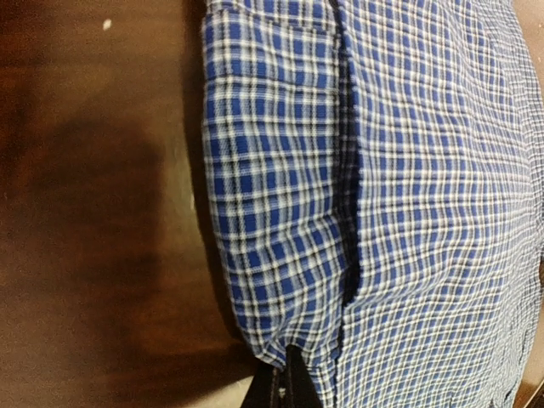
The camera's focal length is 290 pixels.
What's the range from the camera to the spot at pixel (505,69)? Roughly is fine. 14 centimeters
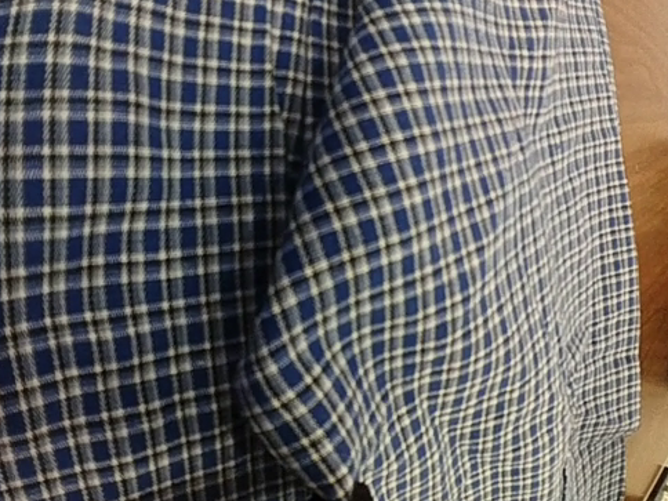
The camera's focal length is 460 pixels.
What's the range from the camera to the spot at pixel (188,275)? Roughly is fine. 8 centimeters
